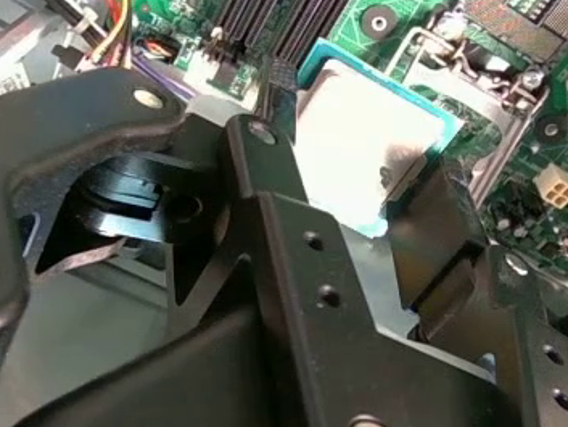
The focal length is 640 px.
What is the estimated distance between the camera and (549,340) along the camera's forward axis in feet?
0.33

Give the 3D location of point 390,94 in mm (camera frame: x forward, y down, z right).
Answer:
(146, -27, 24)

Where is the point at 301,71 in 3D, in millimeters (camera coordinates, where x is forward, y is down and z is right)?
(146, -32, 4)

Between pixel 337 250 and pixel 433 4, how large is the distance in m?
0.15

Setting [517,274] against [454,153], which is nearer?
[517,274]

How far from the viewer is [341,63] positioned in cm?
14.3

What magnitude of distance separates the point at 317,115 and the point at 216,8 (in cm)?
8.7

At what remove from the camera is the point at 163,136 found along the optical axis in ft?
0.35

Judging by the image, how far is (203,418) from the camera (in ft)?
0.22

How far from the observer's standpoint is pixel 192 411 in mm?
67

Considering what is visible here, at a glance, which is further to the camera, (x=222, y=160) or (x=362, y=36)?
(x=362, y=36)

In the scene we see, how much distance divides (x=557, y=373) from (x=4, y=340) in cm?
7.5

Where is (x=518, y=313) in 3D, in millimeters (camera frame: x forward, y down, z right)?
(103, 16, 39)

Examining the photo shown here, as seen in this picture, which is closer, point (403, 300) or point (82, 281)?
point (403, 300)

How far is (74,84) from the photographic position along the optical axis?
102 mm

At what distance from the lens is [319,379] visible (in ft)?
0.23

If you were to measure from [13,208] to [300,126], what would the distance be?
0.08 meters

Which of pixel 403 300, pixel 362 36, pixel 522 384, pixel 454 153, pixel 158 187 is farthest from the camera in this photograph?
pixel 454 153

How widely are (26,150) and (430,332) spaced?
3.32 inches

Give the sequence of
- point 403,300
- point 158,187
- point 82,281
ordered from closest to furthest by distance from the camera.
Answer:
1. point 158,187
2. point 403,300
3. point 82,281

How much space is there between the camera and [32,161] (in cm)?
8.3

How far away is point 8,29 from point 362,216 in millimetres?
118

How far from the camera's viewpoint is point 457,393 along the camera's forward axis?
3.48 inches
